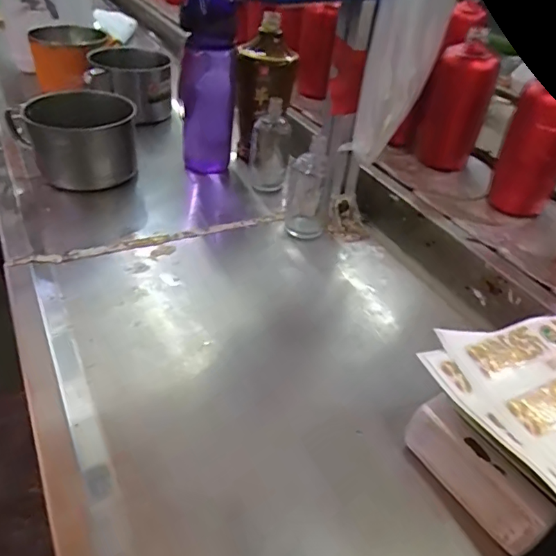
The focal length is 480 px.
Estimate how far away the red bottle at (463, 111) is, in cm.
71.2
